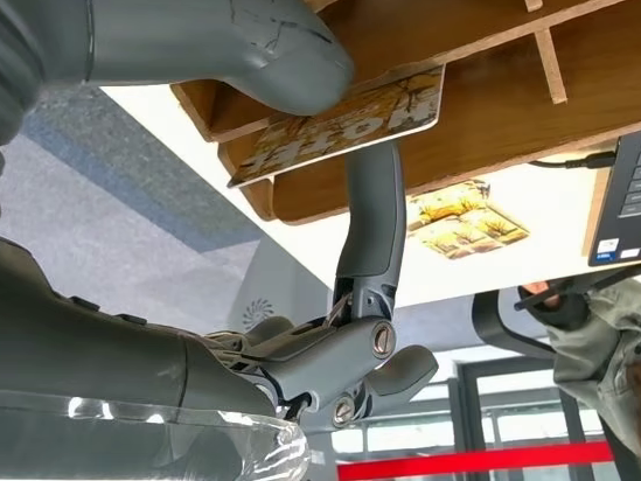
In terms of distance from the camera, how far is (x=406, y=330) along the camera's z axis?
9.798 feet

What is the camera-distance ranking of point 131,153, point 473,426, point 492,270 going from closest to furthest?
1. point 492,270
2. point 131,153
3. point 473,426

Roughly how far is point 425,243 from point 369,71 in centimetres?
34.4

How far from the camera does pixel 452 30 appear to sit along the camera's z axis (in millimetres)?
130

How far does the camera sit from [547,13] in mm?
119

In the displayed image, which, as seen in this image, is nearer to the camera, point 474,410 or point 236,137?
point 236,137

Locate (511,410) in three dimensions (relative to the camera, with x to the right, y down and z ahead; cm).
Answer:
(127.7, 113.3, 329.6)

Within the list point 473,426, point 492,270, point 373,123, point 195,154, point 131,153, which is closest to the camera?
point 373,123

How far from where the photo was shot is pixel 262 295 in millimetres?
1317

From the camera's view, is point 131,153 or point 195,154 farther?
point 131,153

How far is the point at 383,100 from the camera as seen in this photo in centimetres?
13.0

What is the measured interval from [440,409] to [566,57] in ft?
12.137

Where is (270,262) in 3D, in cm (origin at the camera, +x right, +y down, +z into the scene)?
(-13.2, 5.7, 135.1)

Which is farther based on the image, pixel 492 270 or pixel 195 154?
pixel 492 270

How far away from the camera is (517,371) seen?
11.002 ft

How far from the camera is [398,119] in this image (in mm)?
114

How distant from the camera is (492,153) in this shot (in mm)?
144

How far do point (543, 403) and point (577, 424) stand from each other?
0.232 meters

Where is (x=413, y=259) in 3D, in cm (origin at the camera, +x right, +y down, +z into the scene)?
(9.4, 1.9, 50.3)

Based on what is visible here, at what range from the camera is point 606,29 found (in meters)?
0.143

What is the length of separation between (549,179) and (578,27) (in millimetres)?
260

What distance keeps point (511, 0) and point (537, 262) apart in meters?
0.433
